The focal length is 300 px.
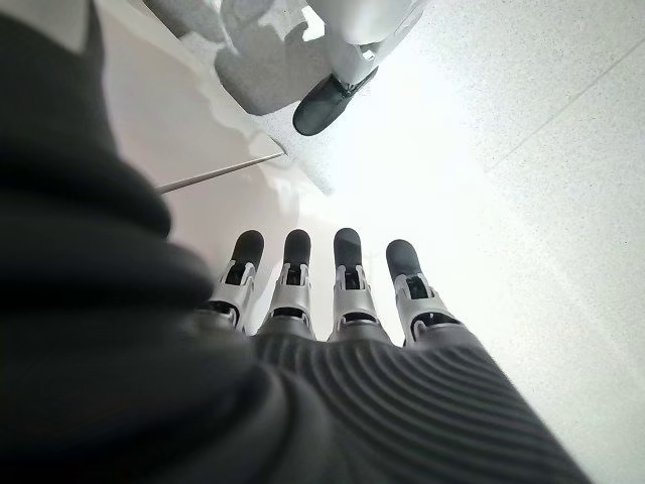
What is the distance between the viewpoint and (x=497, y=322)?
0.59 m

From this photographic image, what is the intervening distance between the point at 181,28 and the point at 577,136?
68.1 centimetres

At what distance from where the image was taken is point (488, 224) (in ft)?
1.79

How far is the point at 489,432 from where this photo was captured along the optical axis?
0.171 ft

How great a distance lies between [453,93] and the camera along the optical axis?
0.49 metres

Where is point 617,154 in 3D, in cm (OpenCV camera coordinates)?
(54.3, -15.1, 49.7)

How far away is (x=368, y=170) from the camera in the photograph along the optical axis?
53.9 centimetres

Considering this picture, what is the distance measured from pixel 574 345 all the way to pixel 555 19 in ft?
1.92

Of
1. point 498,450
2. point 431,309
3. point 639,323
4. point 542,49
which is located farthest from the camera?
point 639,323

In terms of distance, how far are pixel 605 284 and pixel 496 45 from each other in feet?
1.57

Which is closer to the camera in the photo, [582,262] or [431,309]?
[431,309]

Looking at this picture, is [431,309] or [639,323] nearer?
[431,309]

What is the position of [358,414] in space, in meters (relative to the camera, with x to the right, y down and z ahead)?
(0.011, 0.031, 0.054)

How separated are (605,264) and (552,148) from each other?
0.810 feet

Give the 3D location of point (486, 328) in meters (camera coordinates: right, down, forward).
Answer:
(0.379, 0.168, 0.600)

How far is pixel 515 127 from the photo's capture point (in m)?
0.50

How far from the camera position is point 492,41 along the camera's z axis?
0.47 meters

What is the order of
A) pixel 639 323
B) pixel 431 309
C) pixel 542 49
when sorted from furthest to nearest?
1. pixel 639 323
2. pixel 542 49
3. pixel 431 309

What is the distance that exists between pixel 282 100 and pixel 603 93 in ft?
1.71

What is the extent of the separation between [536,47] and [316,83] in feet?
1.13

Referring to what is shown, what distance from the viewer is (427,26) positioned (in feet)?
1.53

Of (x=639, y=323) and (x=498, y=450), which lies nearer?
(x=498, y=450)

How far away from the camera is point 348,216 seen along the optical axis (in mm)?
564
